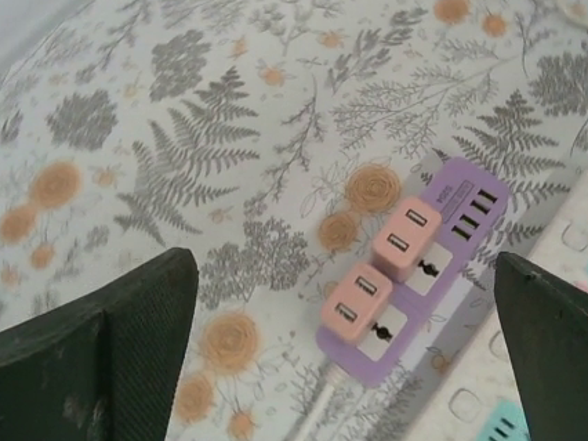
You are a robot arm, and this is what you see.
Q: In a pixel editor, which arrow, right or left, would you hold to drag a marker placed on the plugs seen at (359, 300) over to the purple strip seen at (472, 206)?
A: right
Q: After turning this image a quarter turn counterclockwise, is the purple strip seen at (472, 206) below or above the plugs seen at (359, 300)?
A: above
